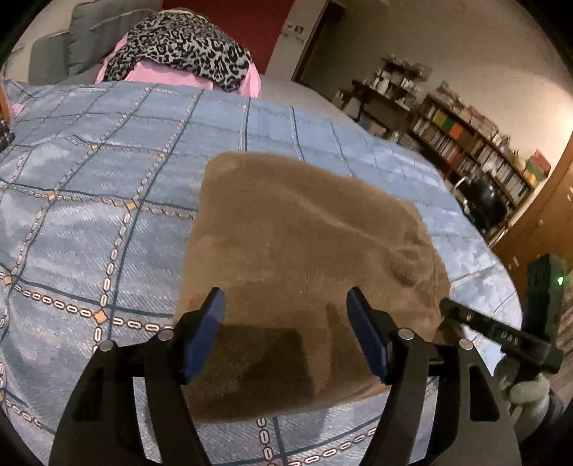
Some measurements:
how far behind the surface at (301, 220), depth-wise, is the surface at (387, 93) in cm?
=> 230.6 cm
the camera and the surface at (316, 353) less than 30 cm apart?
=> yep
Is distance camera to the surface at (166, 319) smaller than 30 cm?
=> yep
